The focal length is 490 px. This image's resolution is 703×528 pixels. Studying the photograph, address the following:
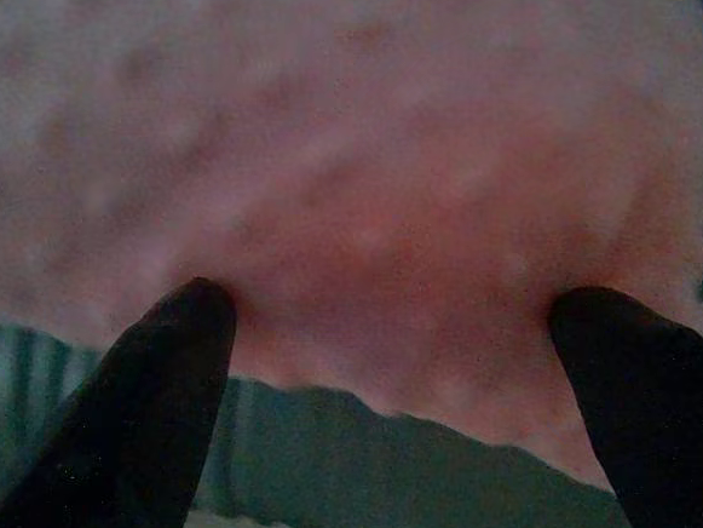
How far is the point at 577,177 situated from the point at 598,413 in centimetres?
4.4

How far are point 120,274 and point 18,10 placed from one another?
0.180ft

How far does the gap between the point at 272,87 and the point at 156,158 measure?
2.7 centimetres

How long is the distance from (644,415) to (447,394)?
0.04 m

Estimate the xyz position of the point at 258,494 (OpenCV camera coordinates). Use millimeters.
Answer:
(-36, 89, 189)

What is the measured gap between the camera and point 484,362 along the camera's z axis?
4.12 inches

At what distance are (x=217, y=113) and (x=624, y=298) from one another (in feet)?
0.27

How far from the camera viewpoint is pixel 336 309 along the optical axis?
0.10 m

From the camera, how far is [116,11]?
95 mm

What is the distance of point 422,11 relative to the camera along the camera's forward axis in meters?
0.09

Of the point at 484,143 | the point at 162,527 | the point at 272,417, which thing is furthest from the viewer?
the point at 272,417

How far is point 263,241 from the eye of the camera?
0.10 metres

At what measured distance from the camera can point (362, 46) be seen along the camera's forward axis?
3.68 inches

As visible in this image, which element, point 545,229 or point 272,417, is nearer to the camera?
point 545,229

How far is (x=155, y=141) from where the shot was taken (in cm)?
9.6

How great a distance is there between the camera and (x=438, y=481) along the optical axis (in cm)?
17.7

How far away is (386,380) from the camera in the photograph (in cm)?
10.7

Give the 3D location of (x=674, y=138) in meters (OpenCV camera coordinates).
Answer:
(0.067, -0.026, 0.101)

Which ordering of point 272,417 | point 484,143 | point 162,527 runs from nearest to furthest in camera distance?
point 162,527 → point 484,143 → point 272,417

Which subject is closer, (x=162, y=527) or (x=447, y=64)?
(x=162, y=527)

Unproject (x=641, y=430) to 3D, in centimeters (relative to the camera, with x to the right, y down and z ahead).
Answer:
(4.4, 2.5, 7.4)

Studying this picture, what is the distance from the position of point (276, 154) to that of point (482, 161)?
39 mm

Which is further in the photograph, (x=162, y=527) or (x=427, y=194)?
(x=427, y=194)
